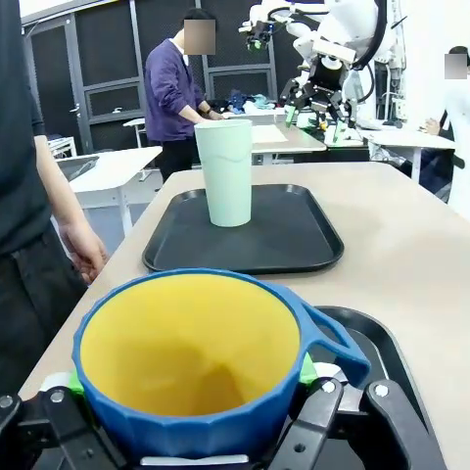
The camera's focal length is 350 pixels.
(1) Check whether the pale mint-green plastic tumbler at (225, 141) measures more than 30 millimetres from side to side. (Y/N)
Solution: Y
